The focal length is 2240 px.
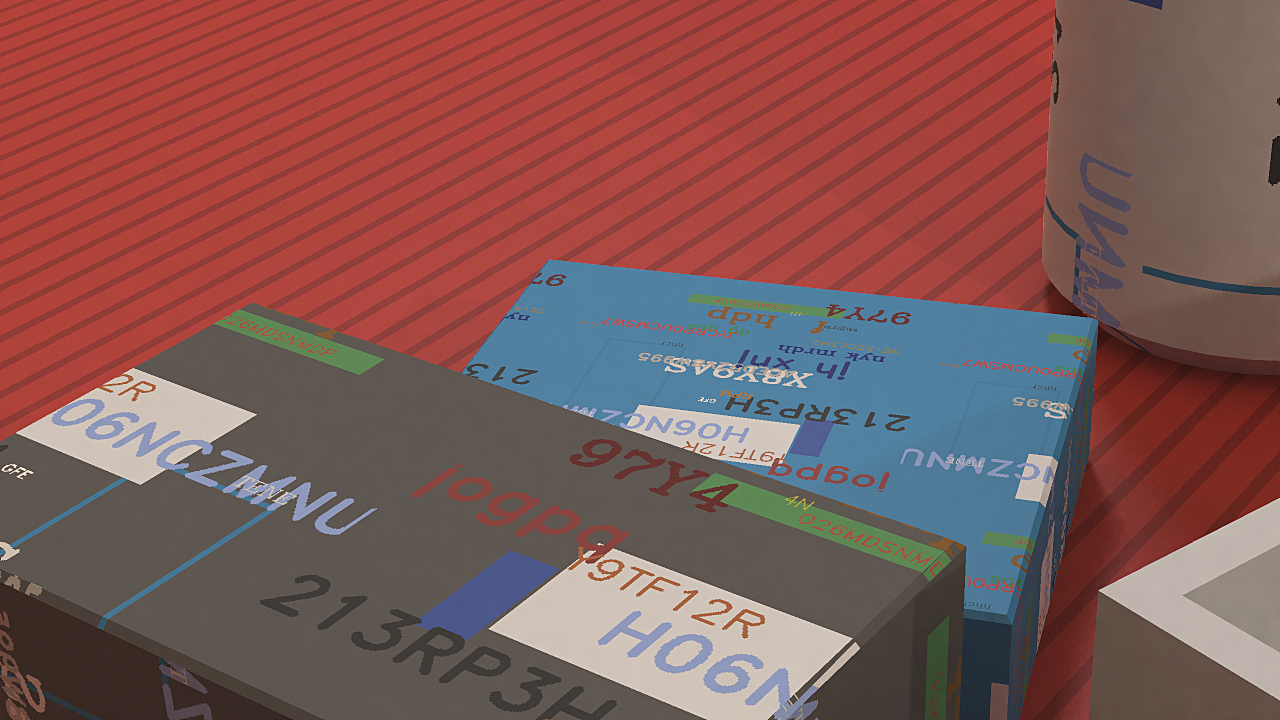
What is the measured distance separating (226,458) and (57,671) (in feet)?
0.096

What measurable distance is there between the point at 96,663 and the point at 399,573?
0.098ft

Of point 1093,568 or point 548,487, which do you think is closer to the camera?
point 548,487

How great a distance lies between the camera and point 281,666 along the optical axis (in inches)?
7.97

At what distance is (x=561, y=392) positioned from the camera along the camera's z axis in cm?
32.2

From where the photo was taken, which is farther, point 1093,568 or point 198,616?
point 1093,568

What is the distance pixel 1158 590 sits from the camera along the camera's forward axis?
7.40 inches

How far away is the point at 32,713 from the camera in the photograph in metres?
0.225

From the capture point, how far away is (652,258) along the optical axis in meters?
0.416

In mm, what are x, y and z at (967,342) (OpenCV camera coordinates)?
(48, -3, 331)

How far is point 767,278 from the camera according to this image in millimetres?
407

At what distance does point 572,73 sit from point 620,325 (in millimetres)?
170

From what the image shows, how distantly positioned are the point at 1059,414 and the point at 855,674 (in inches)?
4.60

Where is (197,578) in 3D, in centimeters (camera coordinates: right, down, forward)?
(-4.2, 2.1, 21.5)

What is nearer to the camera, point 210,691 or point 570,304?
point 210,691

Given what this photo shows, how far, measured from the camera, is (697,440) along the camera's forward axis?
0.309 m

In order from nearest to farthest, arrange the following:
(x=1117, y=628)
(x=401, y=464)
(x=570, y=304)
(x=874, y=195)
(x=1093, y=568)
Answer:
(x=1117, y=628) → (x=401, y=464) → (x=1093, y=568) → (x=570, y=304) → (x=874, y=195)

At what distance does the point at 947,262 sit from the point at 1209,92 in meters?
0.077

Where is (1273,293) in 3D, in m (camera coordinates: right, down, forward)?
(0.101, -0.011, 0.356)

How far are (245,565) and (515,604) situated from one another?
28 millimetres

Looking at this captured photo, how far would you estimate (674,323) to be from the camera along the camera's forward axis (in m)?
0.340

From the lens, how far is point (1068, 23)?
0.365 metres

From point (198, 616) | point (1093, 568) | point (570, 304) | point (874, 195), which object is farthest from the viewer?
point (874, 195)
